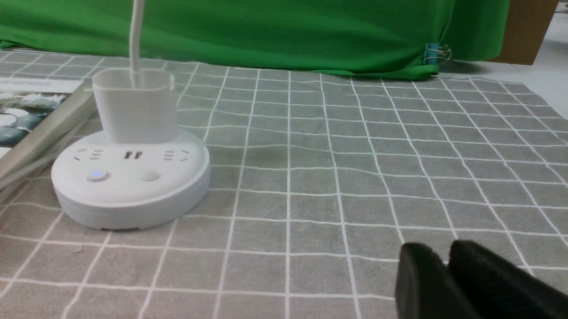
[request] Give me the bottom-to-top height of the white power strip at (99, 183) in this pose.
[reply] It stands 3.3cm high.
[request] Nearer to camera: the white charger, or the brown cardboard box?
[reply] The white charger, I think.
